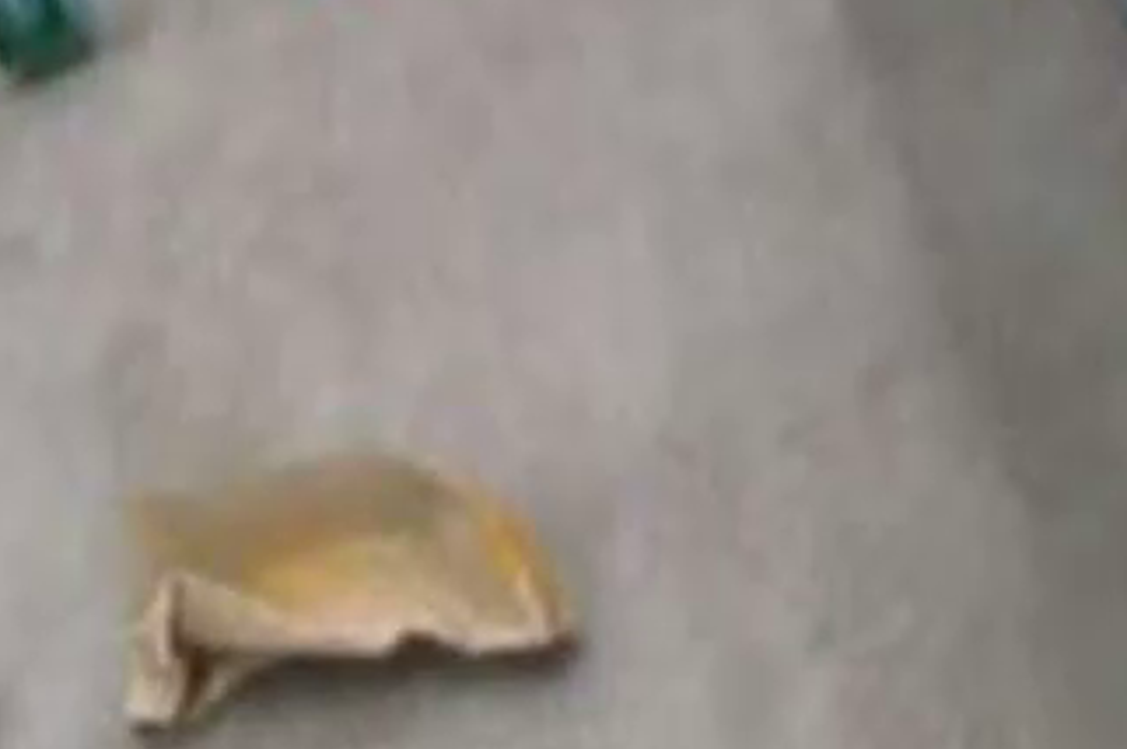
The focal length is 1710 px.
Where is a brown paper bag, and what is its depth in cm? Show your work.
Pixel: (337, 558)
Edges: (142, 614), (530, 535)
Apparent size = √((530 − 142)² + (614 − 535)²) = 396 px
Real size ≈ 15.5 cm
Distance from the camera = focal length × real size / apparent size = 1710 × 15.5 / 396 = 66.9 cm
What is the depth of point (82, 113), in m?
1.038
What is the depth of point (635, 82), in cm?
89.0
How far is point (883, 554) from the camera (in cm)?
65.3
